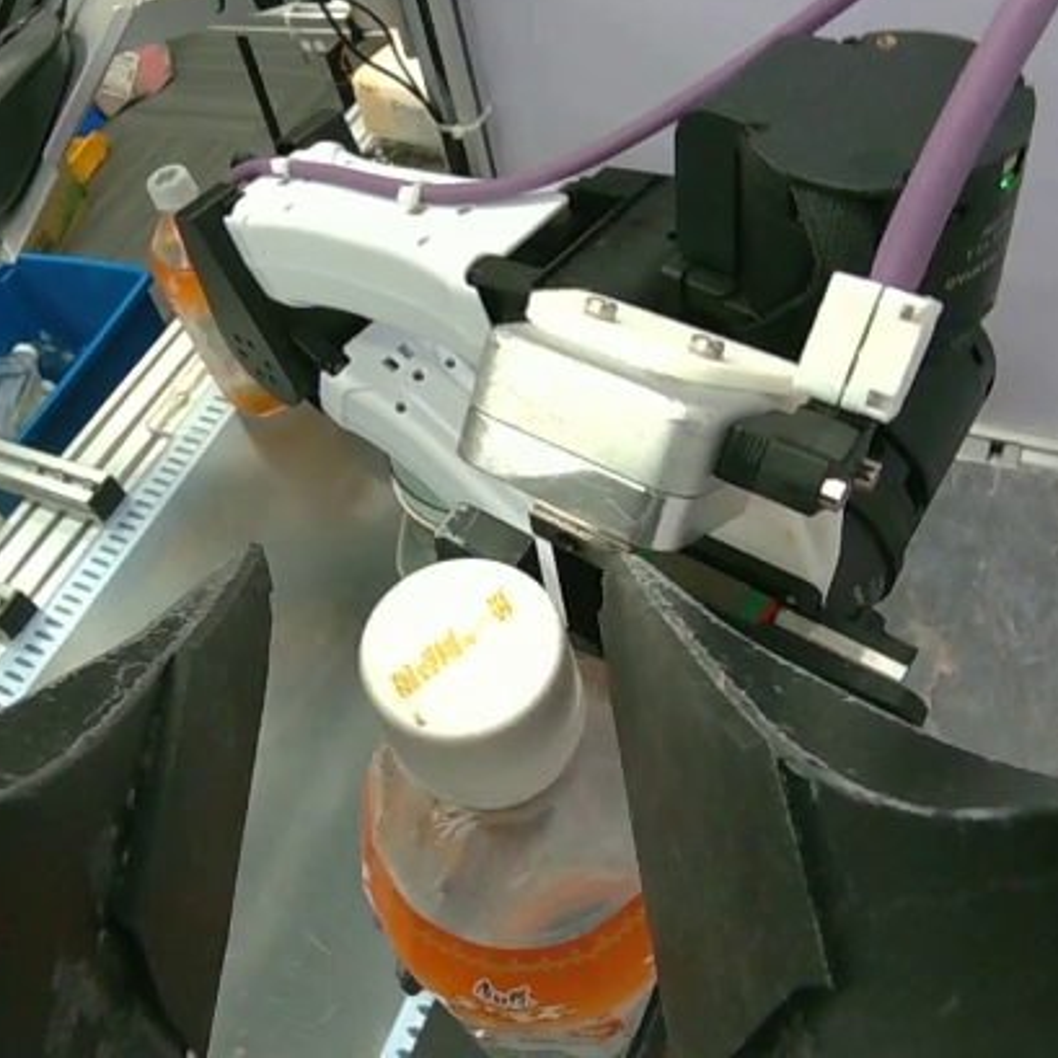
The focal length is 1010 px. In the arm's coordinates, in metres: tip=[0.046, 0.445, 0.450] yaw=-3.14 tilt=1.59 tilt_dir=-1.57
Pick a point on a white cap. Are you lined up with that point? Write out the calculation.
White cap: at (461, 671)
Going straight down, the gripper lands at: (438, 580)
Error right in the image ≈ 0.004 m
Error up in the image ≈ -0.017 m
Image right, in the arm's axes = (cos(yaw), sin(yaw)) = (cos(-3.14), sin(-3.14)) = (-1.000, -0.002)
Image up, in the arm's axes = (-sin(yaw), cos(yaw)) = (0.002, -1.000)
Move = error right × image right + error up × image up = 0.004 × (-1.000, -0.002) + (-0.017) × (0.002, -1.000) = (-0.004, 0.017) m
New position = tip + move = (0.046, 0.445) + (-0.004, 0.017) = (0.042, 0.462) m
Length of the move = √((-0.004)² + 0.017²) = 0.017 m
Lined up (within 0.02 m)? 0.017 < 0.02, so yes
